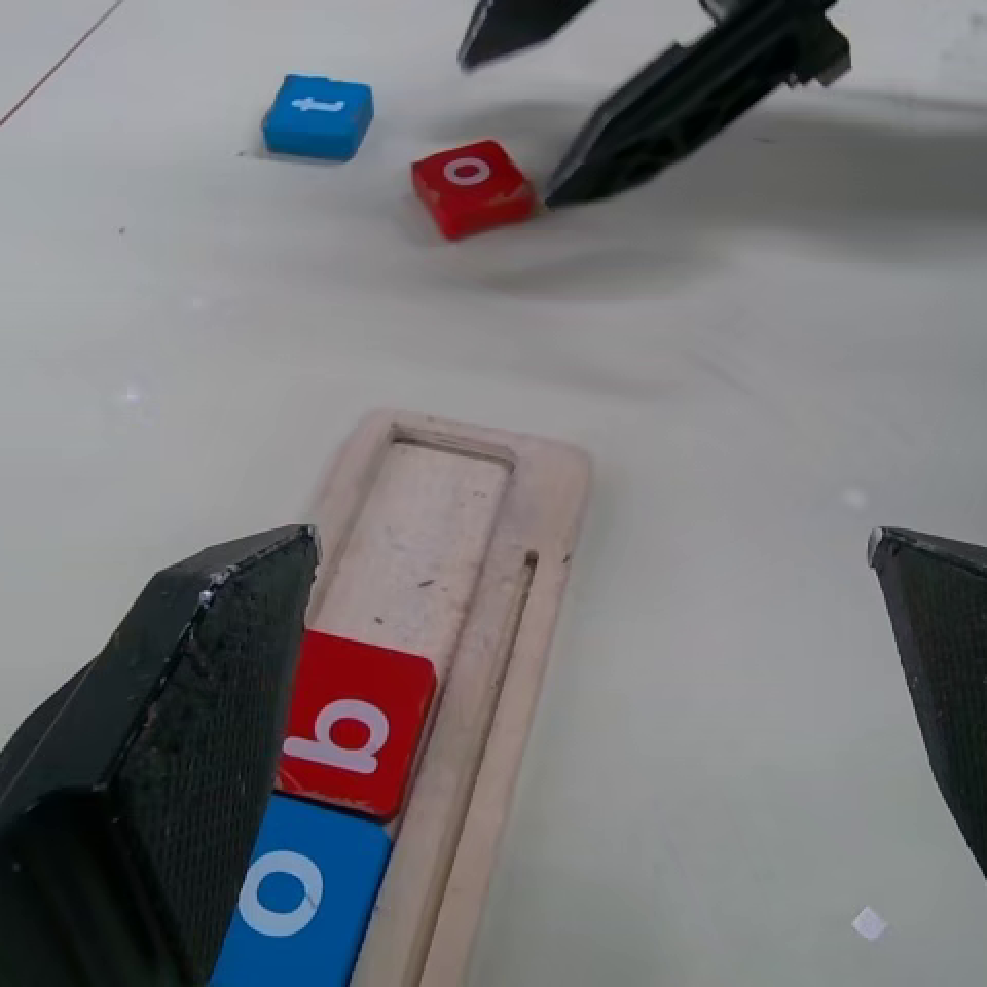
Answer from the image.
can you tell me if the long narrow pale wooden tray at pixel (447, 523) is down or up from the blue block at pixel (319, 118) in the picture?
down
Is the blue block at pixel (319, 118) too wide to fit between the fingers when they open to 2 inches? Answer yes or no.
no
